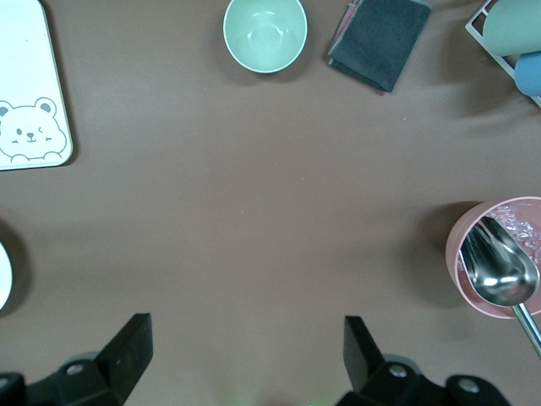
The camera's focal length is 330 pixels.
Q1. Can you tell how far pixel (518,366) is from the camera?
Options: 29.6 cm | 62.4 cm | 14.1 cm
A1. 62.4 cm

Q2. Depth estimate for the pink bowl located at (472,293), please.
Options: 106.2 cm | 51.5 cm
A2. 51.5 cm

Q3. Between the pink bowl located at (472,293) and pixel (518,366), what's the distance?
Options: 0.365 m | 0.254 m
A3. 0.254 m

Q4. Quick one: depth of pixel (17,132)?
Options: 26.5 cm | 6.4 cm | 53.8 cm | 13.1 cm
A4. 53.8 cm

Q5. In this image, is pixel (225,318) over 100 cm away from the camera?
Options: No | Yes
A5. No

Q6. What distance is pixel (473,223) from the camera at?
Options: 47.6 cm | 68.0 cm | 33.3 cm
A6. 47.6 cm

